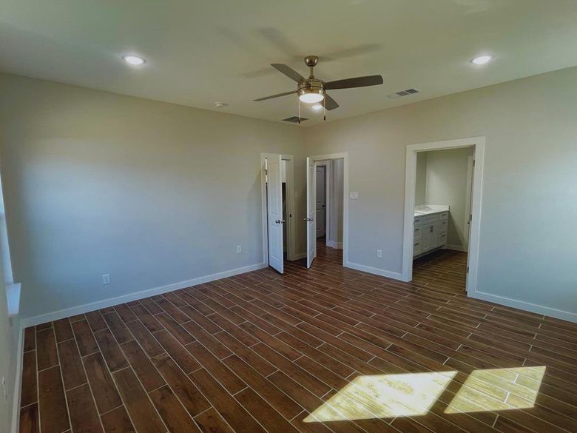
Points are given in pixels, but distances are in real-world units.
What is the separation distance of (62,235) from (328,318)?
3.33 metres

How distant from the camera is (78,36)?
220 centimetres

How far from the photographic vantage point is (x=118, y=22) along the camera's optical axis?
202 cm

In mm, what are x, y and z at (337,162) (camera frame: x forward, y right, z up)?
(6779, 1221, 1339)

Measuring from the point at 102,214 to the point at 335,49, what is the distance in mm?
3366

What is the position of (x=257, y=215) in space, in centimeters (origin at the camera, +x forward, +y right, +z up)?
(515, -58, 3)

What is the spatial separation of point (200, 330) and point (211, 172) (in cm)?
247

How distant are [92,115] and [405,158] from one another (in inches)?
173

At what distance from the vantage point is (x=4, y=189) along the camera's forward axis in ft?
9.61

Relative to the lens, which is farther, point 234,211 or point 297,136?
point 297,136

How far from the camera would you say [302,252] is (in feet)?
19.8

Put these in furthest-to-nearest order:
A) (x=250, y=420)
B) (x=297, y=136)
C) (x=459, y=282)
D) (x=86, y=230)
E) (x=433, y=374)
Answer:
(x=297, y=136)
(x=459, y=282)
(x=86, y=230)
(x=433, y=374)
(x=250, y=420)

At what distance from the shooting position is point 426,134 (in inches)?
160

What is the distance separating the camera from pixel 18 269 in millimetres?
3058

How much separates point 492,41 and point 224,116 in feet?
11.8

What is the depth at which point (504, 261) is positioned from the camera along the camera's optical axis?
3506 mm

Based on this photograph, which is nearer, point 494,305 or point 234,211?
point 494,305

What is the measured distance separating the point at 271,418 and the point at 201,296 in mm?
2383

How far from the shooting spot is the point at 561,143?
3.02 meters

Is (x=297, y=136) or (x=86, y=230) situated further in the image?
(x=297, y=136)

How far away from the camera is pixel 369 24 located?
2081 millimetres

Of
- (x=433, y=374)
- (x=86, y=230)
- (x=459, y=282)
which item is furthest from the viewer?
(x=459, y=282)

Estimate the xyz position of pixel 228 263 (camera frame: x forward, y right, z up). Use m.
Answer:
(4.83, -1.05, -0.83)
